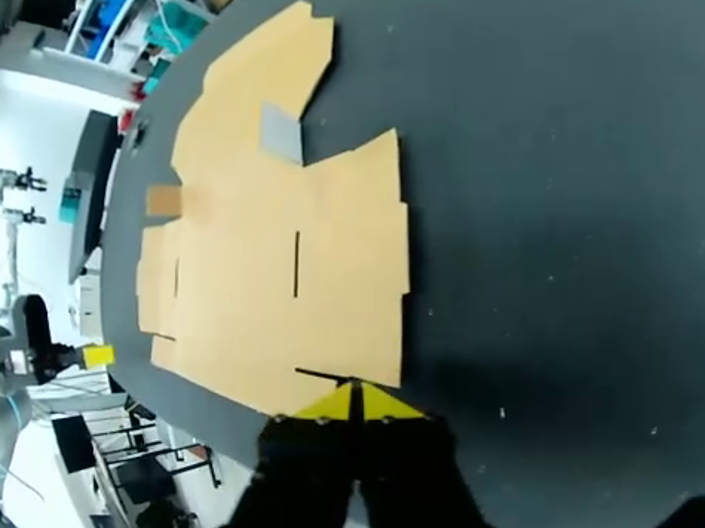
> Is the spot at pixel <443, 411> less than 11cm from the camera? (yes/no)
no
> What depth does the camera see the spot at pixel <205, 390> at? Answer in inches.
The z-distance from the camera to the spot at pixel <205, 390> is 10.4in.
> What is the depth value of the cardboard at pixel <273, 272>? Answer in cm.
The distance between the lens and the cardboard at pixel <273, 272> is 21.7cm.
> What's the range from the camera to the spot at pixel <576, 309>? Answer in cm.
Measured from the camera, the spot at pixel <576, 309> is 11.3cm away.
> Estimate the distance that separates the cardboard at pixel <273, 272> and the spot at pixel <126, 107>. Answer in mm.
The real-world distance between the cardboard at pixel <273, 272> and the spot at pixel <126, 107> is approximately 3802mm.
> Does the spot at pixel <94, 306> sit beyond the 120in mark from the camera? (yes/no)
no
